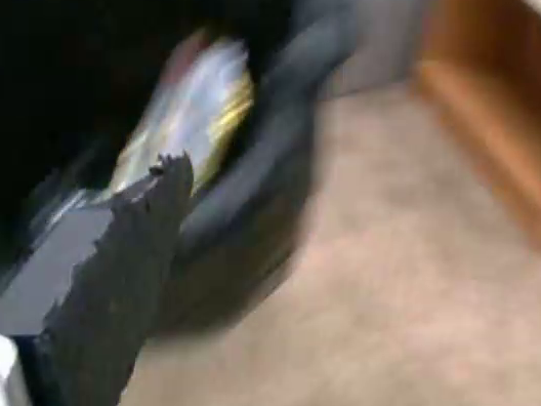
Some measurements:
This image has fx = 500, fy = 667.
**Question:** At what distance from the camera does the surface at (x=438, y=189) appear?
**Answer:** 87.3 cm

**Question:** the depth at the surface at (x=490, y=118)?
**Answer:** 91.7 cm

**Question:** In this picture, how far from the camera is the surface at (x=346, y=133)?
**Answer:** 93.4 cm

**Question:** How far apart, point to point, are the surface at (x=490, y=118) and the surface at (x=410, y=5)?
**Answer:** 23.5 cm

**Question:** Please determine how far apart the surface at (x=382, y=95) and the surface at (x=374, y=186) are.
**Answer:** 24.6 cm

